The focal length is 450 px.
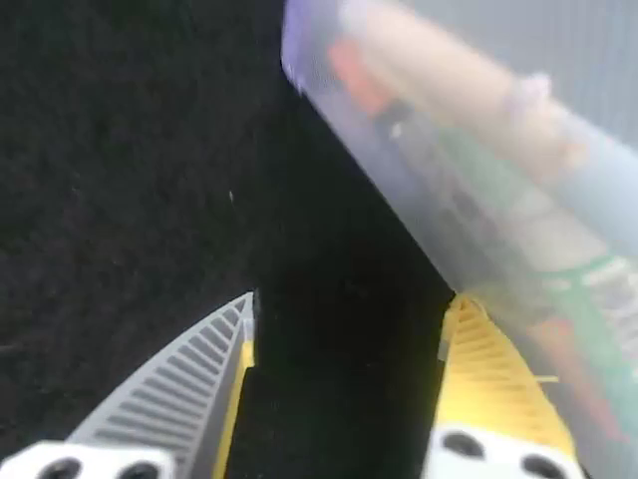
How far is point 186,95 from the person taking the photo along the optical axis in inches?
5.61

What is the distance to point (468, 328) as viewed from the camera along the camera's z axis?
115 millimetres

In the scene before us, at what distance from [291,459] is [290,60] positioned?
136mm

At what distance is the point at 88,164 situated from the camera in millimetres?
136

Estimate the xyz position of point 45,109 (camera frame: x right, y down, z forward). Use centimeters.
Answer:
(-7.6, -3.6, 13.2)

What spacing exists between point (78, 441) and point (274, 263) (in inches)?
3.35

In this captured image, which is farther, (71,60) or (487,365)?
(71,60)

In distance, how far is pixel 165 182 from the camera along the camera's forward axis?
142 mm

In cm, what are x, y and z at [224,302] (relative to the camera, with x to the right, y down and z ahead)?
(-2.7, 2.3, 14.9)

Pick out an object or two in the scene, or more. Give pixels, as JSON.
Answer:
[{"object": "stationery", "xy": [449, 70]}]

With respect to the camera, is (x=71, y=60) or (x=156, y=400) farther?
(x=71, y=60)

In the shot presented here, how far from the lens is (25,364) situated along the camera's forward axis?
134 millimetres

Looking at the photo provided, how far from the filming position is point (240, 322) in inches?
4.61

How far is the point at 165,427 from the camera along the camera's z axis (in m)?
0.08

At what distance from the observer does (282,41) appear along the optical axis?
149 millimetres

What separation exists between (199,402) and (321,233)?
79mm

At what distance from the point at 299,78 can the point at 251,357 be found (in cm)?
9.1

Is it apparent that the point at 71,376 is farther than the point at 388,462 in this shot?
No
